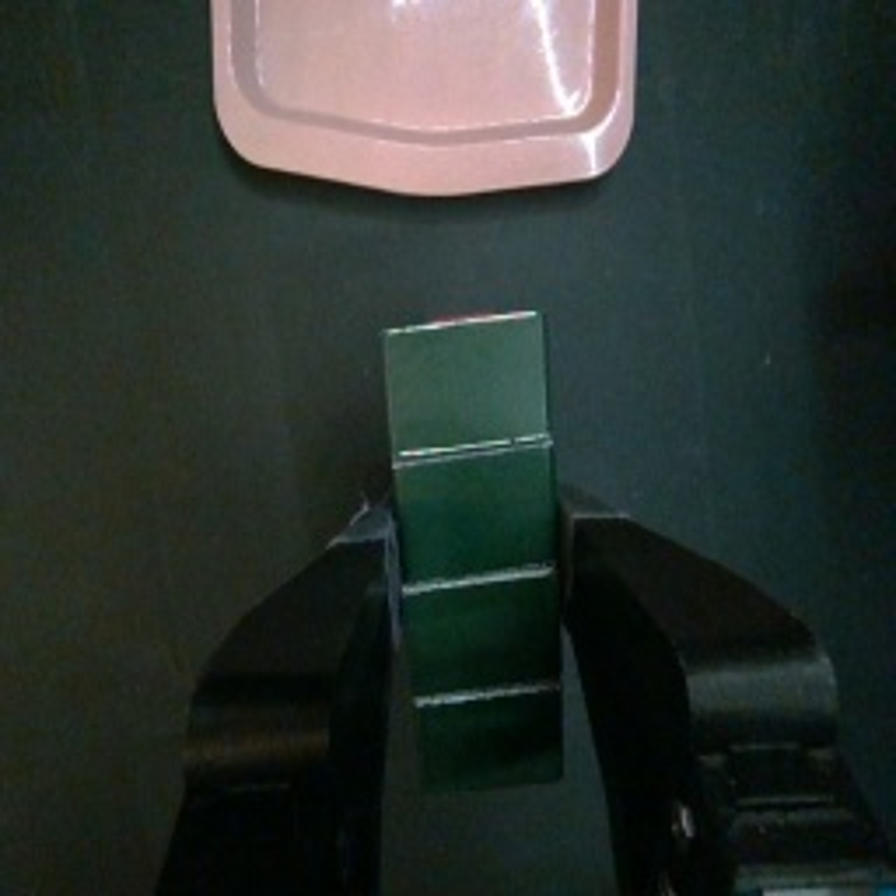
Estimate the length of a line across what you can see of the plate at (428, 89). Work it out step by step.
True span ≈ 15.1 cm
Edge pixels: (215, 98), (635, 98)
Span in the image = 635 - 215 = 420 px
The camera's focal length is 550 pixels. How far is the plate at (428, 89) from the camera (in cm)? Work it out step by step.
Distance from the camera = focal length * true span / span in the image = 550 * 15.1 / 420 = 19.8 cm
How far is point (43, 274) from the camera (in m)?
0.189
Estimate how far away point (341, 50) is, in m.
0.196
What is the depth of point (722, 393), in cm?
21.3
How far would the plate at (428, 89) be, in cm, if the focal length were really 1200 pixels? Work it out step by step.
Distance from the camera = focal length * true span / span in the image = 1200 * 15.1 / 420 = 43.1 cm
